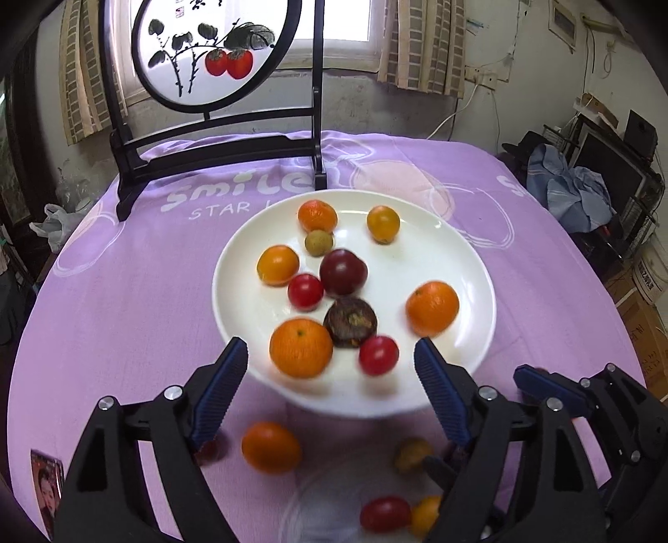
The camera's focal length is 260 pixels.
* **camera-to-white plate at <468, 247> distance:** 24.4 centimetres.
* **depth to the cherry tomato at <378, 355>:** 16.8 centimetres.
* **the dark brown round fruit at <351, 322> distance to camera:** 18.9 centimetres.
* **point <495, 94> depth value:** 77.3 centimetres.
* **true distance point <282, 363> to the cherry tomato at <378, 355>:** 6.5 centimetres.
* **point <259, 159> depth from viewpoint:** 37.3 centimetres.
